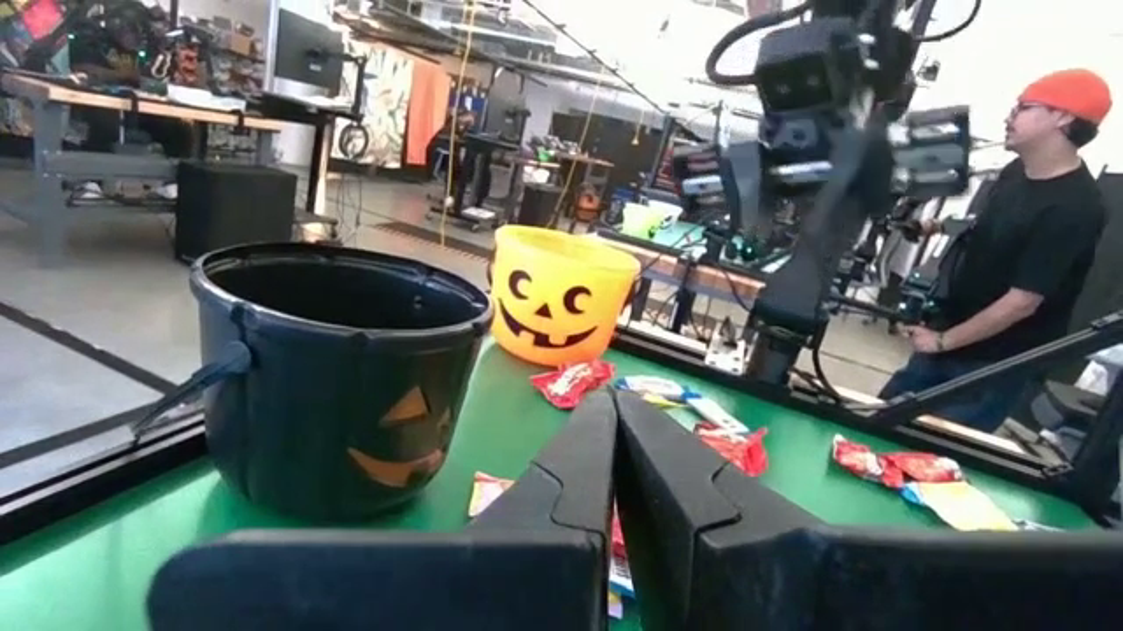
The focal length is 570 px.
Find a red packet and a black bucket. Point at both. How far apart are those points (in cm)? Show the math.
Red packet: pixel (574, 379), depth: about 58.3 cm
Black bucket: pixel (344, 330), depth: about 27.5 cm
Difference in the image plane: about 12.9 cm
Depth difference = 58.3 - 27.5 = 30.8 cm
Total distance = sqrt(difference in the image plane^2 + depth difference^2) = sqrt(12.9^2 + 30.8^2) = 33.4 cm
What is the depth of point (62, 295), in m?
2.50
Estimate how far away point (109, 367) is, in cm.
206.7
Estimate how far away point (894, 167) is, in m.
0.34
